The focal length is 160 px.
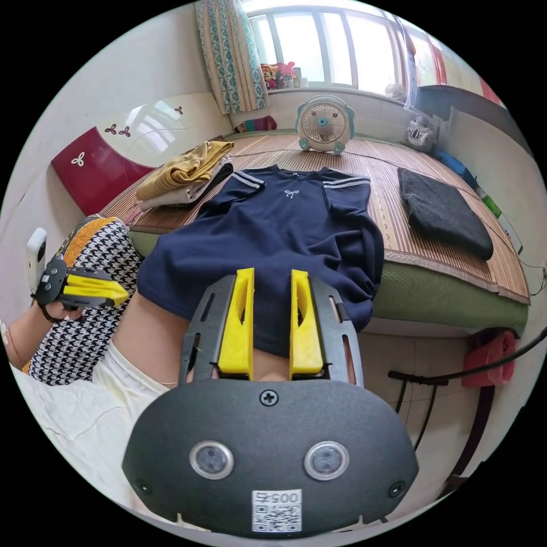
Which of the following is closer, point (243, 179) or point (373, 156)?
point (243, 179)

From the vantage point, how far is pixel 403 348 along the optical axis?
1.986 ft

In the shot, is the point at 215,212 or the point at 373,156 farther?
the point at 373,156

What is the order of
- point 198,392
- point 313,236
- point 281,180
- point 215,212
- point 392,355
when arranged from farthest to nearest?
1. point 392,355
2. point 281,180
3. point 215,212
4. point 313,236
5. point 198,392

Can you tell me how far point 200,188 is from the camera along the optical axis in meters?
0.486

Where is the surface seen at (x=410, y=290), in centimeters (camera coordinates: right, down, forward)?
(30.3, 3.1, 28.0)

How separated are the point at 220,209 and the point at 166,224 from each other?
255 millimetres

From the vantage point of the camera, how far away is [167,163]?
494mm

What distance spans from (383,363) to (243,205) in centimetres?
89.3

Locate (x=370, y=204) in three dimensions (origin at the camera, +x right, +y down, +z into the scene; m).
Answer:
(0.284, -0.217, 0.397)

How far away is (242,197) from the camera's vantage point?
0.473 metres

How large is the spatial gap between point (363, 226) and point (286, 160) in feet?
1.817

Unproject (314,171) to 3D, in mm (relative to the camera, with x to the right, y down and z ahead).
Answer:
(149, -404, 525)

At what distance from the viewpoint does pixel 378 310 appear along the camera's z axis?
0.332 meters

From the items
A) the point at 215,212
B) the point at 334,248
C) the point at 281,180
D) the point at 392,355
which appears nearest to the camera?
the point at 334,248

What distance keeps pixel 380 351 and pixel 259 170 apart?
985 mm

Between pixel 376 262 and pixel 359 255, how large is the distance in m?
0.040

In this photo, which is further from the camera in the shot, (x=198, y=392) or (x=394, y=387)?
(x=394, y=387)

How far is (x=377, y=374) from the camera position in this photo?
0.573 m

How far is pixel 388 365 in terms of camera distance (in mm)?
583

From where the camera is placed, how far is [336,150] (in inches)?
24.82

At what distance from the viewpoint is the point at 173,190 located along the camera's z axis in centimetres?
43.1

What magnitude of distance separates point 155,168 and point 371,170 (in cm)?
133.4
